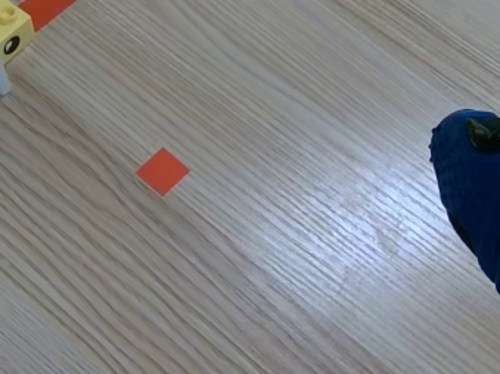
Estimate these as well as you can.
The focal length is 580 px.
1. How wide does the small orange square at (161,173) measure?
2.0 centimetres
